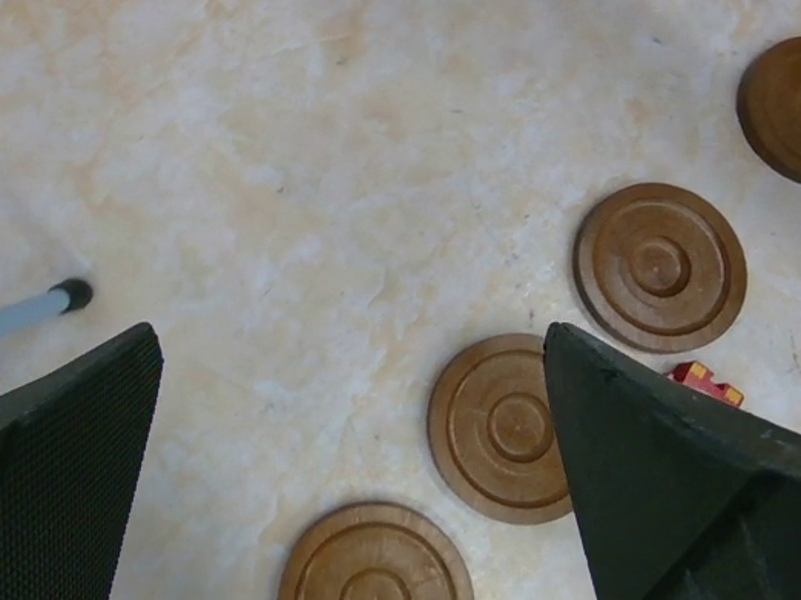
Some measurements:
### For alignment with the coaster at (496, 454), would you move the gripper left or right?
Right.

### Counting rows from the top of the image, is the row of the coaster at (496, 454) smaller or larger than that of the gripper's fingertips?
Larger.

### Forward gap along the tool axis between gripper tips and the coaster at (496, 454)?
Roughly 7.9 centimeters.

